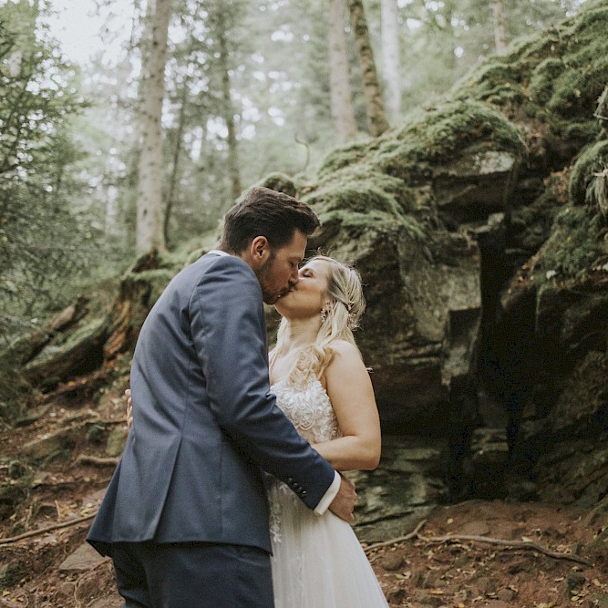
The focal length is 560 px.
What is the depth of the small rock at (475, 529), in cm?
561.3
